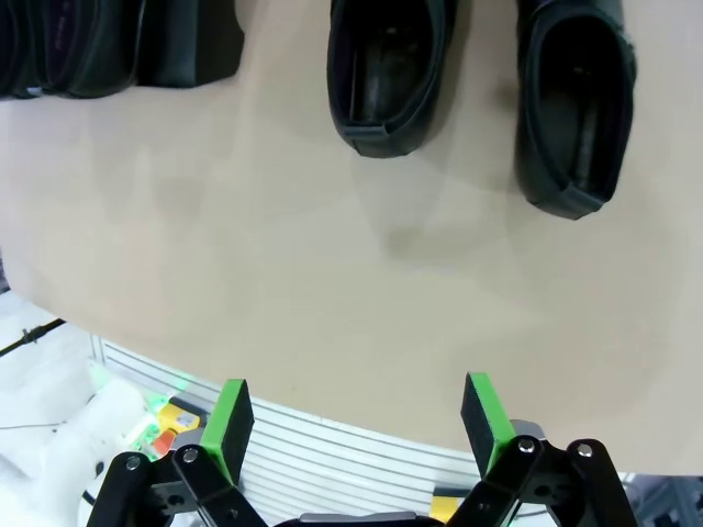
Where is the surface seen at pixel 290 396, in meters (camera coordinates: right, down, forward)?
(-0.066, 0.135, 0.414)

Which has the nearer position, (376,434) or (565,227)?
(565,227)

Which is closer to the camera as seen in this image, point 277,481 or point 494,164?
point 494,164

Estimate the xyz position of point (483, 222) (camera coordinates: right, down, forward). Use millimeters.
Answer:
(105, -39, 303)

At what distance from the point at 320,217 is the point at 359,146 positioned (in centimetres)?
11.7

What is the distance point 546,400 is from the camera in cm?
33.5

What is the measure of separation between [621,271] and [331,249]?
0.827ft

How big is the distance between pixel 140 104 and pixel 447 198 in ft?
1.054

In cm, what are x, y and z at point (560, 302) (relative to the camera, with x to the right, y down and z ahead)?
(17.6, 2.6, 30.5)

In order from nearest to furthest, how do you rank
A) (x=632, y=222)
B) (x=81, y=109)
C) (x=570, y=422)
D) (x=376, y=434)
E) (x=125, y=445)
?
(x=632, y=222) < (x=570, y=422) < (x=81, y=109) < (x=376, y=434) < (x=125, y=445)

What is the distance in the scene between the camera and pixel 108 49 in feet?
0.686

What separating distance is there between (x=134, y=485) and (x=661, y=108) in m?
0.383

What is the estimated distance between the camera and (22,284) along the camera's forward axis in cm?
52.1

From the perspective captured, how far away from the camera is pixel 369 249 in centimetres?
33.7

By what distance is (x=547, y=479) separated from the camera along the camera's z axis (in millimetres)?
85

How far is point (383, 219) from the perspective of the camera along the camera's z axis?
0.325m

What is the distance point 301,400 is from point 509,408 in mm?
214

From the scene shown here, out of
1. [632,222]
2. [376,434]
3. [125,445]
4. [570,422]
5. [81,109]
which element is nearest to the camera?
[632,222]

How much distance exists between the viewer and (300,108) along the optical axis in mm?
313

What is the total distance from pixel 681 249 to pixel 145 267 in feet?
1.770

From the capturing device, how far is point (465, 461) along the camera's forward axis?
0.546 meters

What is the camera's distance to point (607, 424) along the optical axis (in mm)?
325

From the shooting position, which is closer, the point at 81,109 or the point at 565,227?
the point at 565,227
